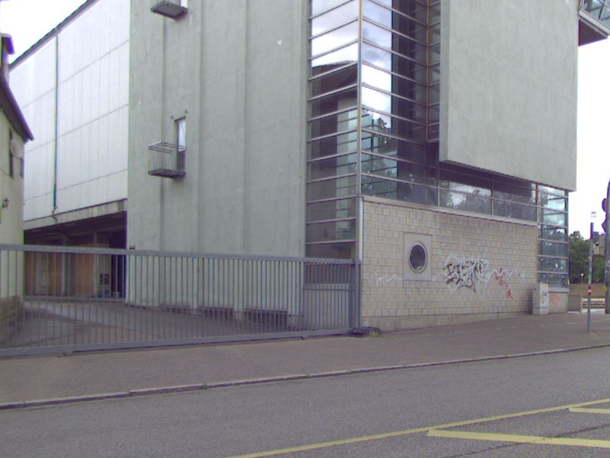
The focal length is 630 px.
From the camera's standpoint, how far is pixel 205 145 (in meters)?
23.8

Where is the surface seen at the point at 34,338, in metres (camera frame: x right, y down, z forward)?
(-5.80, 2.30, 14.06)

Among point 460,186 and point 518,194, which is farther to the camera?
point 518,194

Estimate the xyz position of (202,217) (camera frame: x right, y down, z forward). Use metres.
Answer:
(-3.72, -0.37, 23.71)

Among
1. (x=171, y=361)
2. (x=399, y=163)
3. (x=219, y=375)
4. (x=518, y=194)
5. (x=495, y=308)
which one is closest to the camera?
(x=219, y=375)

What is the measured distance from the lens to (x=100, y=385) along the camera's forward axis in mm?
9096

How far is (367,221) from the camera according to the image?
17.9m

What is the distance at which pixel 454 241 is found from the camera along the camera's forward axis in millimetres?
20403

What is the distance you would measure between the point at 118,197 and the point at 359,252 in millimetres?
18795

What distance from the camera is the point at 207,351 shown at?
40.1ft

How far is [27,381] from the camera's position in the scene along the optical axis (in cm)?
929

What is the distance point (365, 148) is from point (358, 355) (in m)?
7.63

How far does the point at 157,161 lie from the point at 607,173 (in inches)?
731

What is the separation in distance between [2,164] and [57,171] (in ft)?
61.9

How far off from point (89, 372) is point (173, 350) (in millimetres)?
2522

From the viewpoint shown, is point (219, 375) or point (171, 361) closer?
point (219, 375)

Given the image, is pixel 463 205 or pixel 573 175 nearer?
pixel 463 205

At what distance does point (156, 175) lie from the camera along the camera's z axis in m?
26.4

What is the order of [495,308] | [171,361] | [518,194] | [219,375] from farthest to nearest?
[518,194]
[495,308]
[171,361]
[219,375]

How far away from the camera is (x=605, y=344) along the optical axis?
13.1 meters

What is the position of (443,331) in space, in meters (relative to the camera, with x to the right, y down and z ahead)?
(3.64, 2.57, 16.14)

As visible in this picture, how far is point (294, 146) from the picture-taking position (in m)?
19.5

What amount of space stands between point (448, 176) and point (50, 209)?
28156 mm
